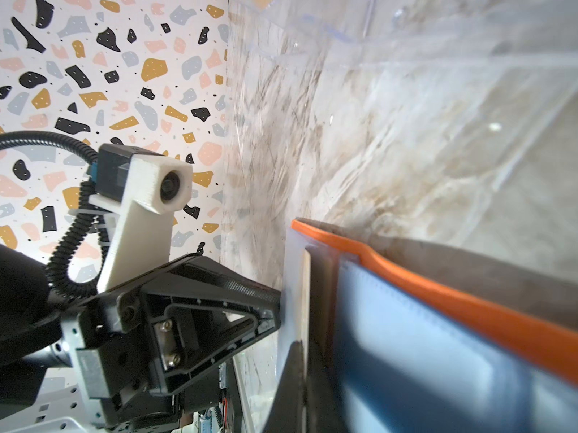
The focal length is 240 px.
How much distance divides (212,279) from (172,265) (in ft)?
0.111

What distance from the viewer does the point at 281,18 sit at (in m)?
0.195

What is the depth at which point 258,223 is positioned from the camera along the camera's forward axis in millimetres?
253

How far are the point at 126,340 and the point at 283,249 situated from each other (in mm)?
103

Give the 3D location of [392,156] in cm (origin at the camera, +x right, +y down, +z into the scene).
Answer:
(3.5, -1.9, 7.9)

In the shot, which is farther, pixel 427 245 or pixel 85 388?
pixel 85 388

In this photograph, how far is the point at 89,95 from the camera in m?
0.560

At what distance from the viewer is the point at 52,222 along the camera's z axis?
1.881ft

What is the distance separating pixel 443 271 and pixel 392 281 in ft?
0.052

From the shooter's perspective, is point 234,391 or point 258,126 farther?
point 234,391

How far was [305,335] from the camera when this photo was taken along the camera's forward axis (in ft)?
0.308

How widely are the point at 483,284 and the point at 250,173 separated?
26.3cm

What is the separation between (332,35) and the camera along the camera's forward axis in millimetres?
118

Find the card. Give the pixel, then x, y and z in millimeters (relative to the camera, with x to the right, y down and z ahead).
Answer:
(305, 285), at (8, 28, 104)

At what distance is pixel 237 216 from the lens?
1.243 feet

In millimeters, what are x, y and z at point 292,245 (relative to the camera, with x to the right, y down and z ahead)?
(3, 16, 145)

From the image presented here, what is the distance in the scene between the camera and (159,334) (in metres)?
0.149

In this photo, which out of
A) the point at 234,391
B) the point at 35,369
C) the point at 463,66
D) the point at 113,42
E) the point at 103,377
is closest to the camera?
the point at 463,66
